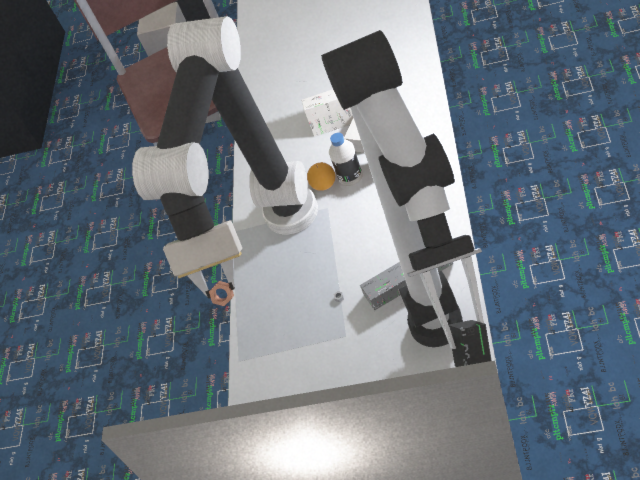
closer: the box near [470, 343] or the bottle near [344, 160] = box
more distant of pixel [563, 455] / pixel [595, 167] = pixel [595, 167]
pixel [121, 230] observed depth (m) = 3.5
